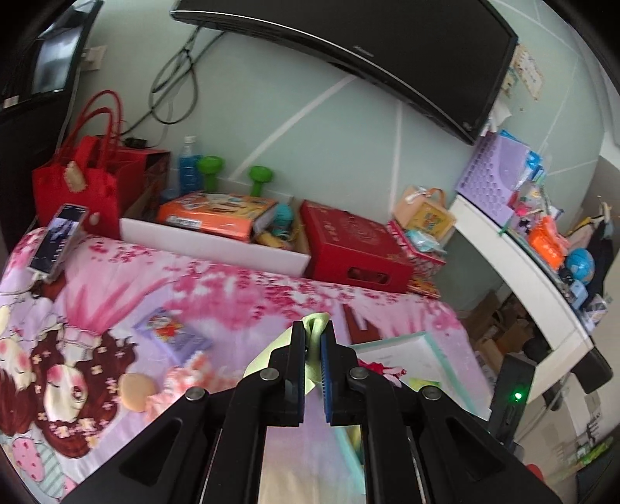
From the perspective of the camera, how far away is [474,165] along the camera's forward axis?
0.695 metres

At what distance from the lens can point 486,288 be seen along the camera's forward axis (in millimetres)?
1397

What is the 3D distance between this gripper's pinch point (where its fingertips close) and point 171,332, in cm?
23.6

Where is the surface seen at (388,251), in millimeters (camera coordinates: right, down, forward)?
(241, -48, 690)

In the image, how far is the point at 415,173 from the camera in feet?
2.460

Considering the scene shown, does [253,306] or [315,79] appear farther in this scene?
[315,79]

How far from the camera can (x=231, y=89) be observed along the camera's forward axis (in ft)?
1.599

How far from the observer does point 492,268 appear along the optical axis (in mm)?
1264

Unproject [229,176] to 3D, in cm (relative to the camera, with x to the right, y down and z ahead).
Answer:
(-24.0, -27.1, 65.3)

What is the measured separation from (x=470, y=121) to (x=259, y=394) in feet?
2.623

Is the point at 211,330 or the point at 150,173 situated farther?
the point at 150,173

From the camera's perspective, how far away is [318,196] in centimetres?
75.4

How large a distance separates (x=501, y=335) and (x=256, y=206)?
5.858 ft

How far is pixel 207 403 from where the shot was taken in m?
0.060

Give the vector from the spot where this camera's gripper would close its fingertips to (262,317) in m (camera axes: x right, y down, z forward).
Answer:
(-0.075, 0.049, 0.250)

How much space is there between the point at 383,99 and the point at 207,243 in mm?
640

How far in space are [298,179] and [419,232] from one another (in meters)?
0.438

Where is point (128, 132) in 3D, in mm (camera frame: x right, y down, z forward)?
(-534, -396, 466)

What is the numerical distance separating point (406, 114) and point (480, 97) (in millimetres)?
267

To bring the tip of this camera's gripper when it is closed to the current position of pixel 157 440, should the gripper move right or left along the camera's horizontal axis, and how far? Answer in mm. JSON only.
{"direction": "left", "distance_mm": 42}

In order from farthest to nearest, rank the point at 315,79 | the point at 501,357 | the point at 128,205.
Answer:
1. the point at 501,357
2. the point at 315,79
3. the point at 128,205

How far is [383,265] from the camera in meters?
0.640

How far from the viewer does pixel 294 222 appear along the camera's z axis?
65.9 centimetres

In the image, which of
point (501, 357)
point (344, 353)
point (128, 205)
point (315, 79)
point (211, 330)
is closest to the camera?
point (344, 353)

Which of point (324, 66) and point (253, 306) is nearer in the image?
point (253, 306)

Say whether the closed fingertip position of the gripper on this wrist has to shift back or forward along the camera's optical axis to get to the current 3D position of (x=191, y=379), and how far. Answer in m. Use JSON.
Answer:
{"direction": "forward", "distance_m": 0.058}

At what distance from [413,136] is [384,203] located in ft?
0.887
